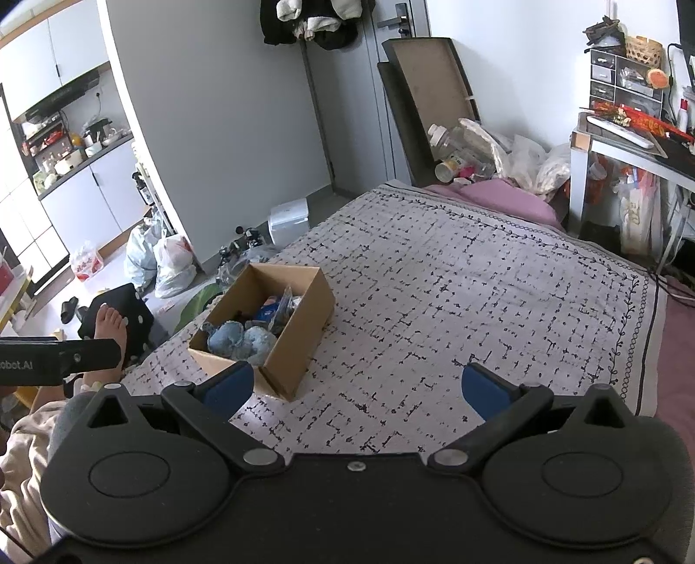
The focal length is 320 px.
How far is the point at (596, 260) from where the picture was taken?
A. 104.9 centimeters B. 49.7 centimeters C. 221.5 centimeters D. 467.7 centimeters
B
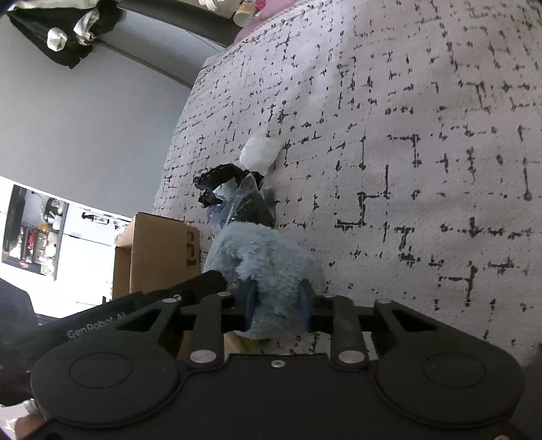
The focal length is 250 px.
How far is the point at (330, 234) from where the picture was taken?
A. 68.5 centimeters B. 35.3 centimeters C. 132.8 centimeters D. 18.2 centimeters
D
